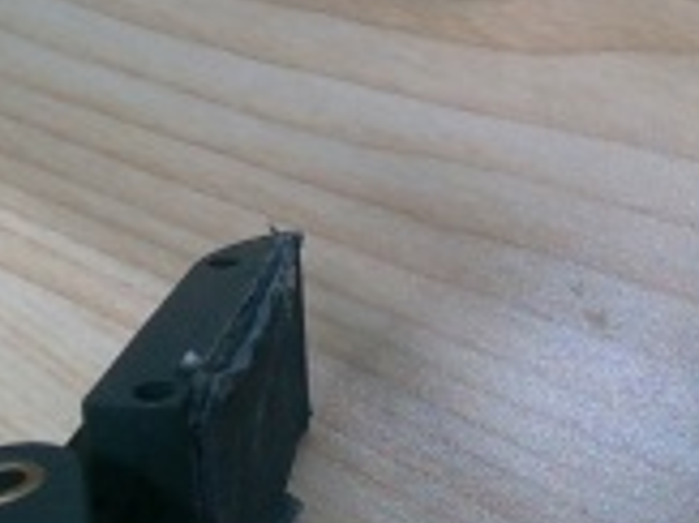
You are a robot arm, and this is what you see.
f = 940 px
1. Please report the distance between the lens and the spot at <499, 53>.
0.132 m.
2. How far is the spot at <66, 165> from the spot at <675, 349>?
0.083 m.
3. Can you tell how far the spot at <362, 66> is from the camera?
0.134 m.
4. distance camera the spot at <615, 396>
0.105 m.
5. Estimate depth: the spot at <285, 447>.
0.090 m.
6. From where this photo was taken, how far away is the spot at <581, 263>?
0.114 m.
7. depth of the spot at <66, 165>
0.131 m.
